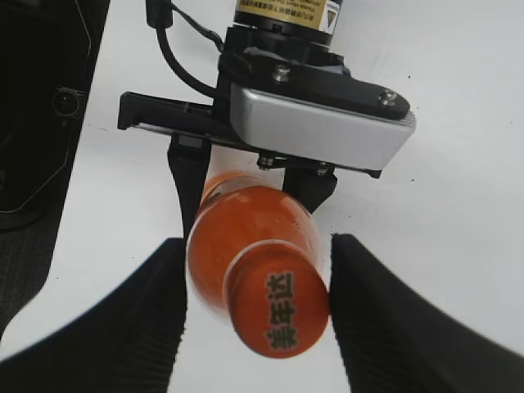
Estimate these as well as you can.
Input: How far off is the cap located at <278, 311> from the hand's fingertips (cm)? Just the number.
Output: 1.4
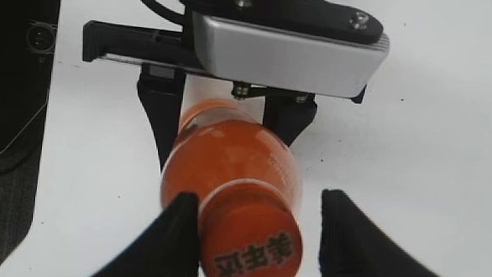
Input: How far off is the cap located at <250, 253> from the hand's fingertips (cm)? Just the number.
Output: 1.2
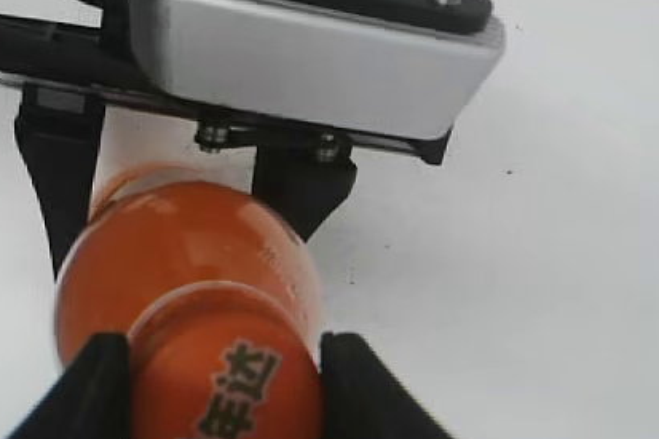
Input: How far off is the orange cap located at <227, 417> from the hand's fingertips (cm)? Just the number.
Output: 1.1
